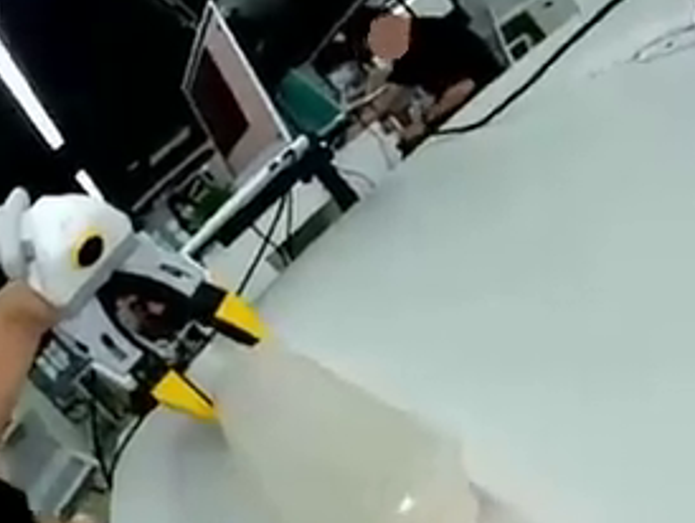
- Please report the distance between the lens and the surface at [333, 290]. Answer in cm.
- 45.6 cm.
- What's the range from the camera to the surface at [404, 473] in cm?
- 12.7 cm.
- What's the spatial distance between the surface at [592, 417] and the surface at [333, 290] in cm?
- 33.1 cm.
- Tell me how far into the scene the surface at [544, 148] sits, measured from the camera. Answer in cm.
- 37.7 cm.
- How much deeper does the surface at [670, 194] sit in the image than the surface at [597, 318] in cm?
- 2.8 cm.
